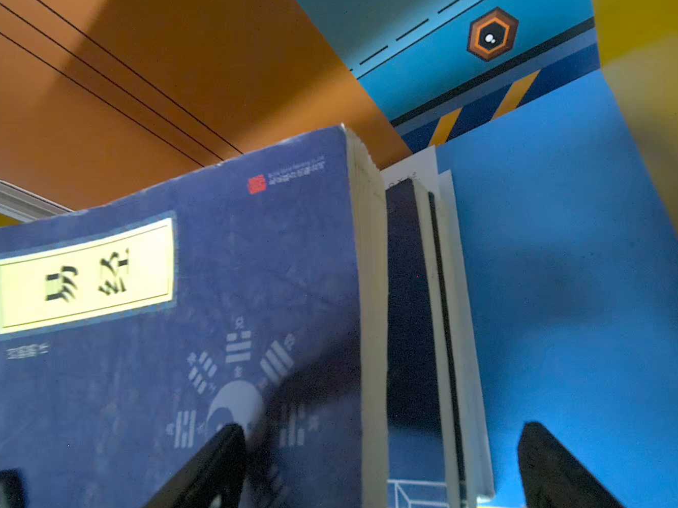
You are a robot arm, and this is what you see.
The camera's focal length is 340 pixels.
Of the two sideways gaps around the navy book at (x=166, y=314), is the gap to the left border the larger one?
no
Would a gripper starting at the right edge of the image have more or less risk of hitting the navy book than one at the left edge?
less
